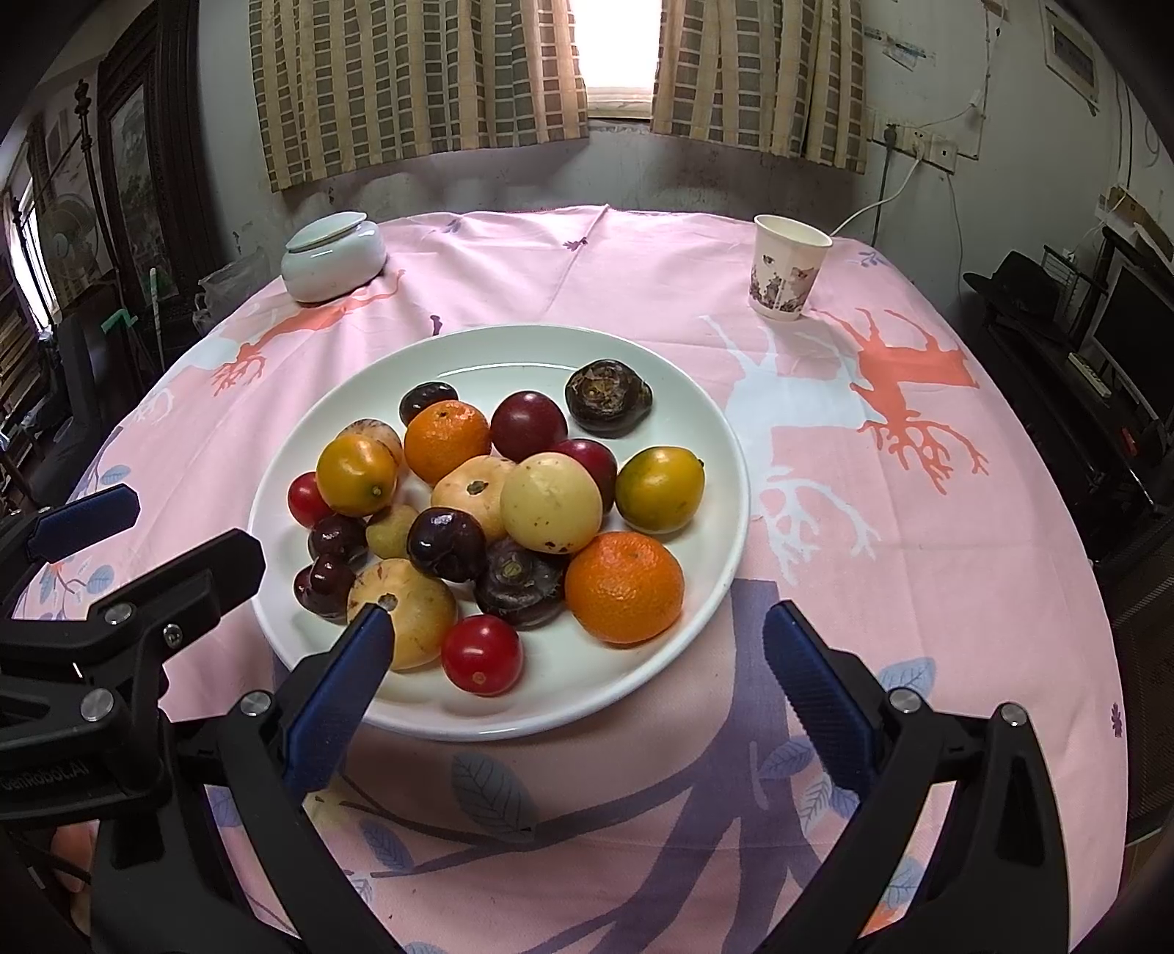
Let's figure out how wide the small fruit near (x=625, y=584) is. I need it in mm.
Answer: Roughly 42 mm
Tell me the distance from the camera to the cloth near (x=674, y=820). I need it in mm.
Answer: Roughly 131 mm
Measure how far the pale fruit near (x=422, y=607) and the small fruit near (x=625, y=584) are from each other. I need it in mm.
Answer: Roughly 76 mm
